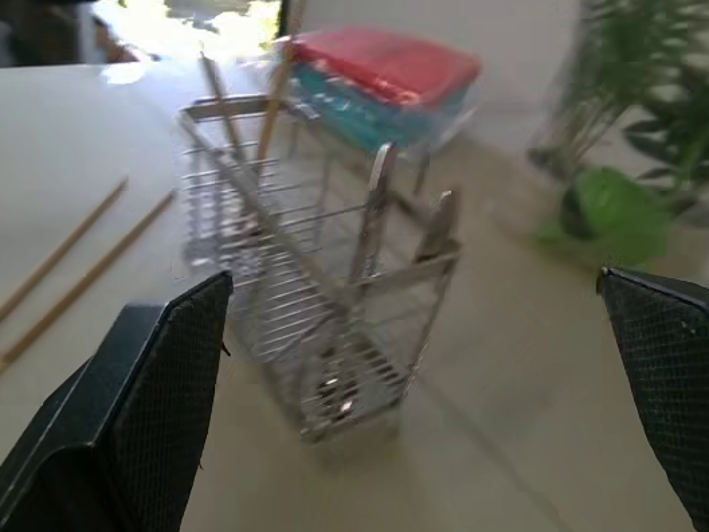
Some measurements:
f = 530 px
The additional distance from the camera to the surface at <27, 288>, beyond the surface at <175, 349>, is 33.7 cm.
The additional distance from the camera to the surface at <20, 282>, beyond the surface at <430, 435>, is 5.5 cm.
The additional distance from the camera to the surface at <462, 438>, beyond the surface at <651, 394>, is 27.7 cm.
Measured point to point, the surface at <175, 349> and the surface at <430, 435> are 31.3 cm apart.
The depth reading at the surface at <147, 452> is 6.5 cm.
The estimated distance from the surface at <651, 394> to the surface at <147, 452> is 7.7 cm.
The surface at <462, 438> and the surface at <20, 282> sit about 36.0 cm from each other.
